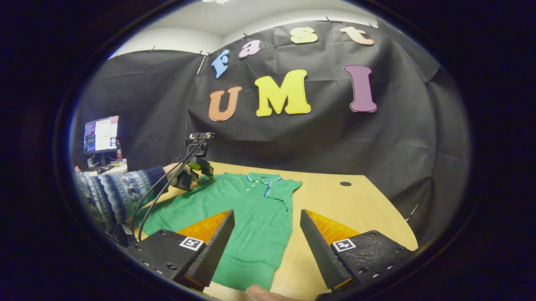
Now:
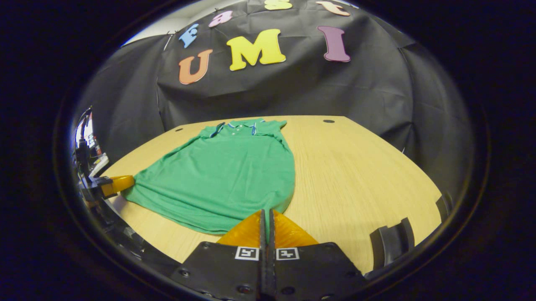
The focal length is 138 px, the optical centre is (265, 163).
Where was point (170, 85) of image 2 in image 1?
[199, 116]
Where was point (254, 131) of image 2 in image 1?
[267, 191]
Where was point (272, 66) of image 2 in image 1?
[296, 117]
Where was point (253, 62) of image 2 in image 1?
[278, 110]
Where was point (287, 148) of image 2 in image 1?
[290, 219]
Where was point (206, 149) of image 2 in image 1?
[218, 201]
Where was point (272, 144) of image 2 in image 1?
[278, 211]
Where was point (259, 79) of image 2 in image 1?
[283, 131]
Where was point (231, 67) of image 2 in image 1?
[257, 113]
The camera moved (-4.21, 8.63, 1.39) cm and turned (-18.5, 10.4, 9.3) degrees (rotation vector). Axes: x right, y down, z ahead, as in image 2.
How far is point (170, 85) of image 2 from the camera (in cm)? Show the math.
Same point in image 1: (199, 116)
Lens distortion: too large to triangulate
Depth by eye ≈ 67.2 cm
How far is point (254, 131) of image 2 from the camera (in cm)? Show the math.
Same point in image 1: (267, 191)
Lens distortion: too large to triangulate
Depth by eye ≈ 46.2 cm
